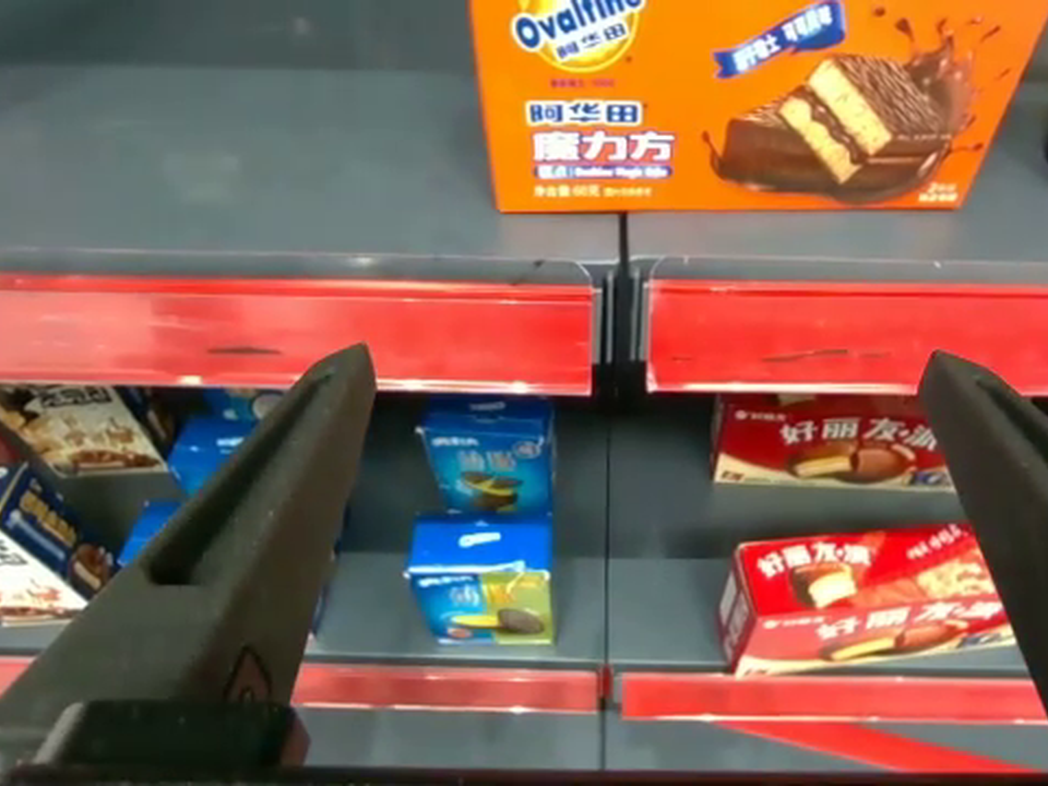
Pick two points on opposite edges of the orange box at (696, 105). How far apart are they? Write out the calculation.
Physical size ≈ 17.0 cm
Edge pixels: (483, 105), (1005, 105)
Size in pixels = 1005 - 483 = 522 px
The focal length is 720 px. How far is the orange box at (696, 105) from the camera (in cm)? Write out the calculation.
Distance = focal length × physical size / size in pixels = 720 × 17.0 / 522 = 23.4 cm
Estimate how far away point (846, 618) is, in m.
0.466
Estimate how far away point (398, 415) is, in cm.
66.4
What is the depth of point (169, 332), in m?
0.256
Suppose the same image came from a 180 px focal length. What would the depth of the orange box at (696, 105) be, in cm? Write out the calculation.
Distance = focal length × physical size / size in pixels = 180 × 17.0 / 522 = 5.9 cm
